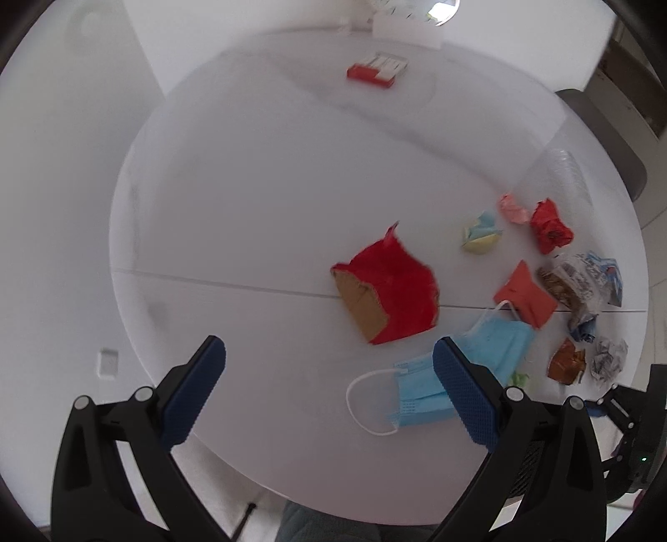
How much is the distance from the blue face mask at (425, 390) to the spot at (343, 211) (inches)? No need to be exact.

approximately 8 inches

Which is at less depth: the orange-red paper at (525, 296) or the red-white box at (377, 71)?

the orange-red paper

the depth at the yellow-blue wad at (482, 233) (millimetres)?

approximately 231 millimetres

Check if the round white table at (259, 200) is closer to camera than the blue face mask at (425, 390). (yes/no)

no

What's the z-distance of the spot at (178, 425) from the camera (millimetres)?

approximately 63 millimetres

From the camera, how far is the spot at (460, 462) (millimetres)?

approximately 173 millimetres

